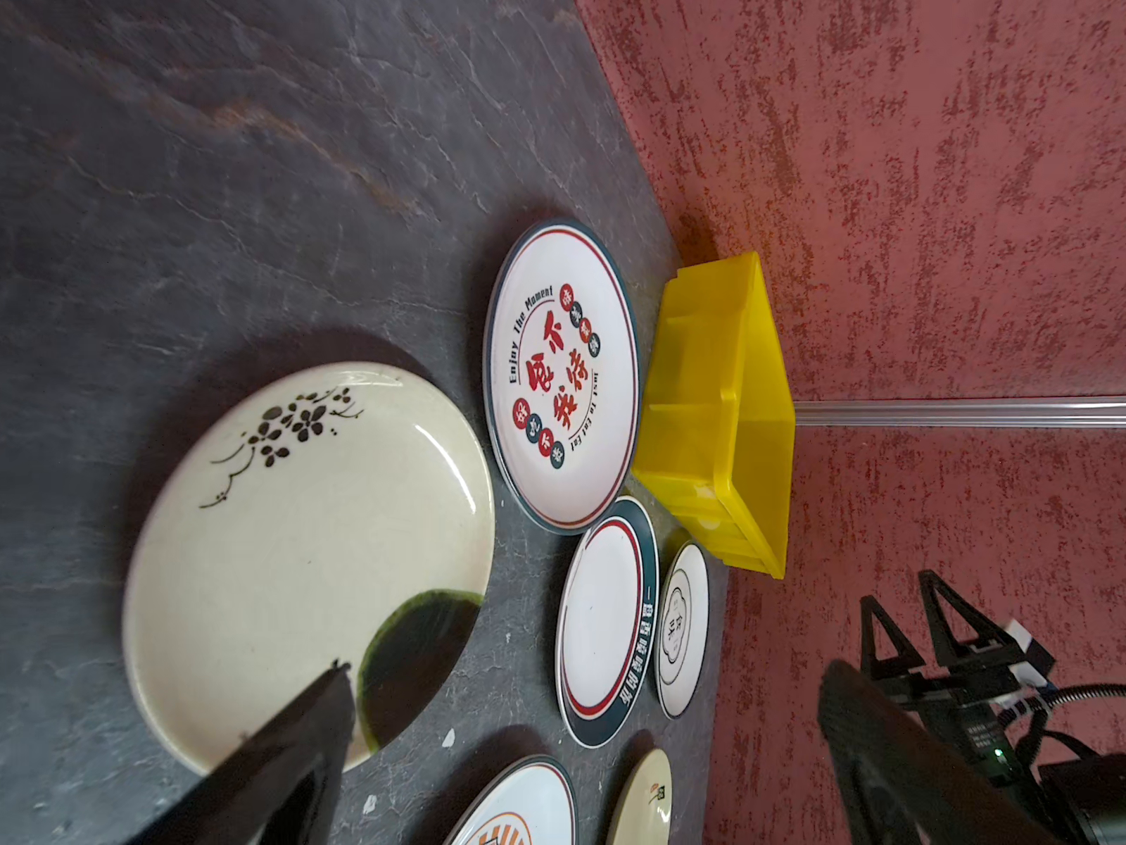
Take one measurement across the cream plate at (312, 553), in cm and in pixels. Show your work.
Actual size ≈ 15.0 cm
Edges: (130, 573), (491, 559)
Size in pixels = sqrt((491 - 130)^2 + (573 - 559)^2) = 361 px
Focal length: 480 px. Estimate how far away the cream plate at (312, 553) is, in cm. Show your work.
Depth = focal length * actual size / size in pixels = 480 * 15.0 / 361 = 19.9 cm
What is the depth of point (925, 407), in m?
0.809
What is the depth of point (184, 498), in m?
0.149
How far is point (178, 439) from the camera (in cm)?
15.7
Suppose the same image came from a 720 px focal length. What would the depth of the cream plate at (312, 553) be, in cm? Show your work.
Depth = focal length * actual size / size in pixels = 720 * 15.0 / 361 = 29.9 cm
